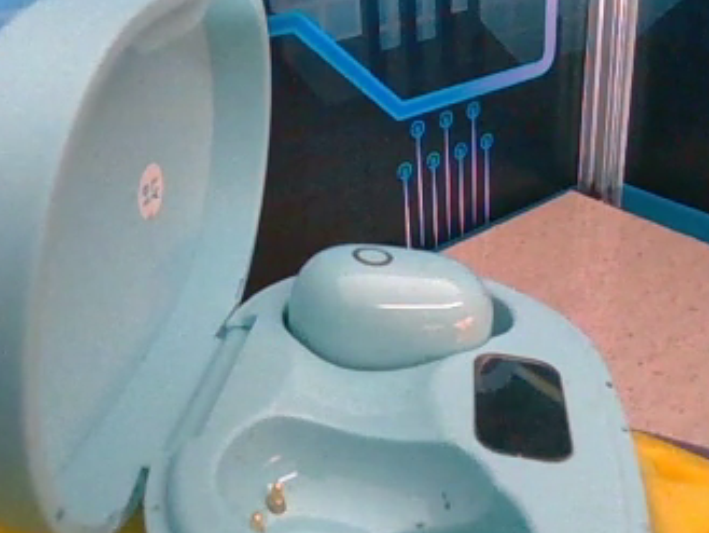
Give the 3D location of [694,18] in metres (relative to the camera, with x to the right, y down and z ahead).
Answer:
(0.348, -0.252, 0.819)

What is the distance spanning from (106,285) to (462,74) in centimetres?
76.9

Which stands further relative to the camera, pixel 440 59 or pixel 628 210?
pixel 628 210

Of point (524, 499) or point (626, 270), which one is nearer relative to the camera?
point (524, 499)

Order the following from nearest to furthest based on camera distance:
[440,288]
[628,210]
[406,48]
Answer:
[440,288] → [406,48] → [628,210]

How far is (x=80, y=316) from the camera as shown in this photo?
0.07m

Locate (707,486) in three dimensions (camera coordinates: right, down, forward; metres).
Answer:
(0.030, 0.018, 0.072)

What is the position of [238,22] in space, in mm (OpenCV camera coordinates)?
(-12, -25, 83)

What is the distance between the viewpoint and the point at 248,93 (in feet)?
0.30

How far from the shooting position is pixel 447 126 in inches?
32.31

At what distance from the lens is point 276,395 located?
0.07 meters

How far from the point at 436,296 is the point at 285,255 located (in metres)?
0.68

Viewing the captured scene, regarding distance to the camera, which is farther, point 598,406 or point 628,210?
point 628,210

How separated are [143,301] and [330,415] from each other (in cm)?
2.2

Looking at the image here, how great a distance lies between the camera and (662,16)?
2.779 feet

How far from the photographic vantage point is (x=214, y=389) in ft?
0.25

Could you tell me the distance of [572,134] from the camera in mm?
944

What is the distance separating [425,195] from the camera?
2.760ft

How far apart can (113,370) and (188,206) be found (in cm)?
2.2

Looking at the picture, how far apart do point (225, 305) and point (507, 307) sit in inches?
1.21

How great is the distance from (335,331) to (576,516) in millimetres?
29

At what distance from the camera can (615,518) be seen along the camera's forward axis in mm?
63

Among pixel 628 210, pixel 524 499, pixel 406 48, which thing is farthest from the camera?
pixel 628 210
